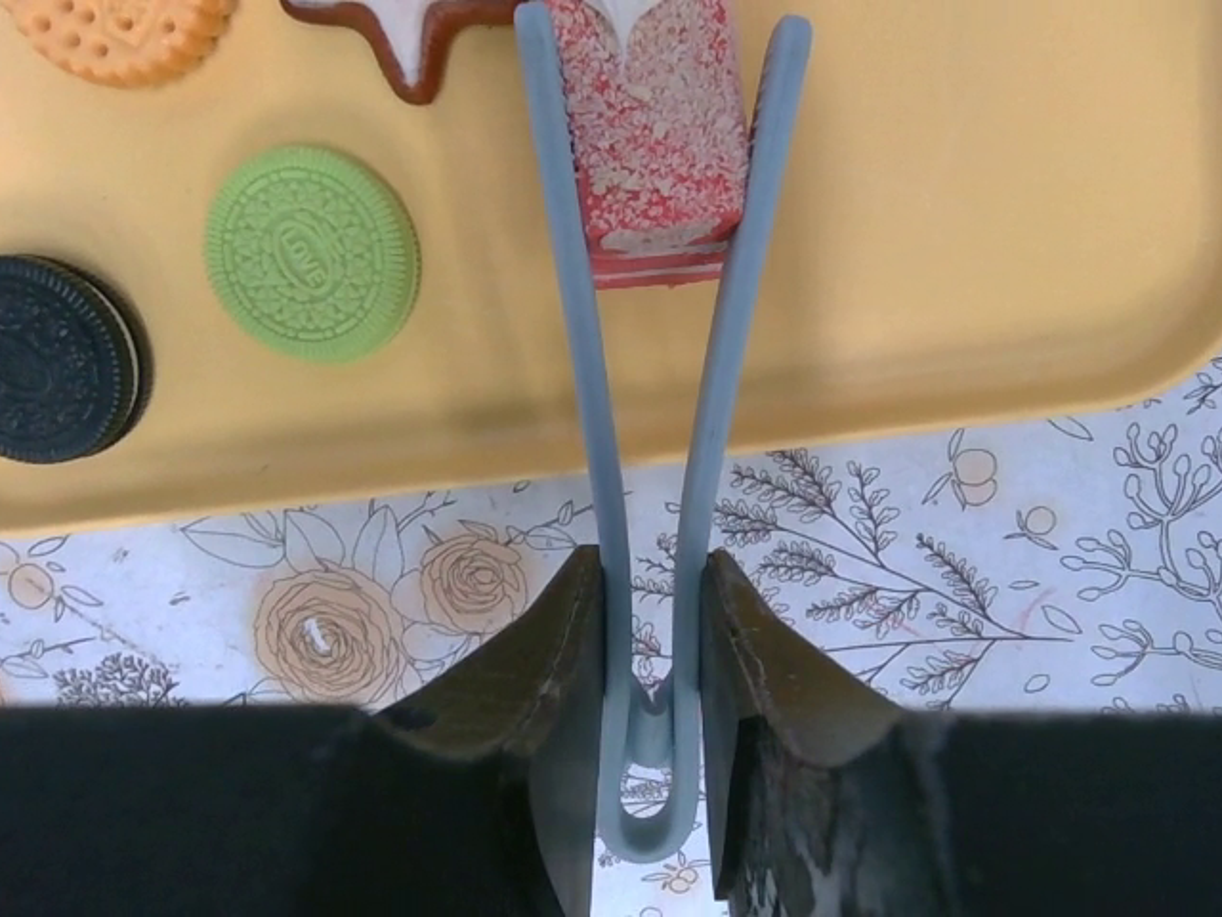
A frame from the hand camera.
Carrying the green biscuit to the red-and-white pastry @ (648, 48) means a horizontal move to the right in the frame.
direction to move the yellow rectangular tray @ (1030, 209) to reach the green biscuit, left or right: left
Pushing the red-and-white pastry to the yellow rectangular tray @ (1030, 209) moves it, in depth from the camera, farther
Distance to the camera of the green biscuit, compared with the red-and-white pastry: farther.
